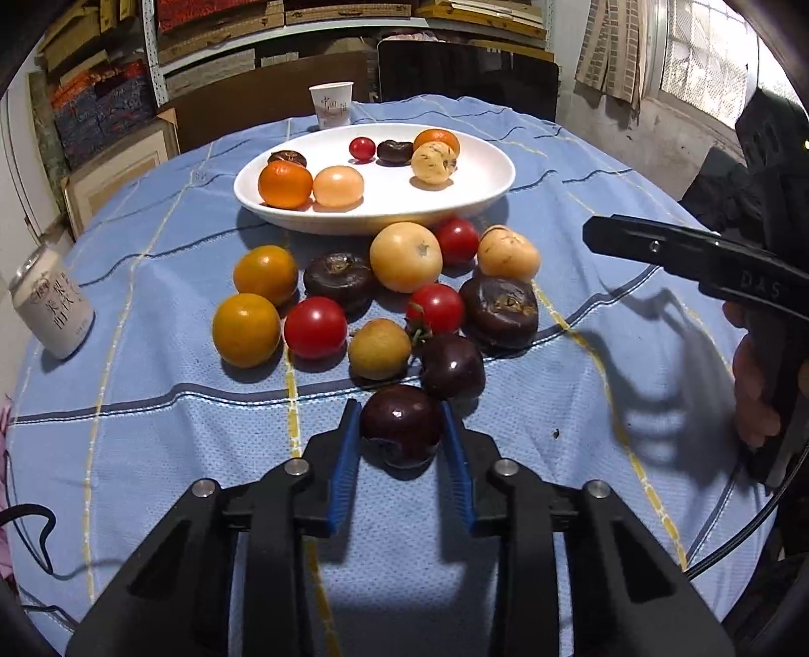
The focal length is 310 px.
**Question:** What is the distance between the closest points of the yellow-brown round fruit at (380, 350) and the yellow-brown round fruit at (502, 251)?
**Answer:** Approximately 66 mm.

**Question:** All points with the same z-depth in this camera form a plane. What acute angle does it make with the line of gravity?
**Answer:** Approximately 52 degrees.

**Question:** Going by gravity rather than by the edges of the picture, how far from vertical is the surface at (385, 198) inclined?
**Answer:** Approximately 88 degrees.

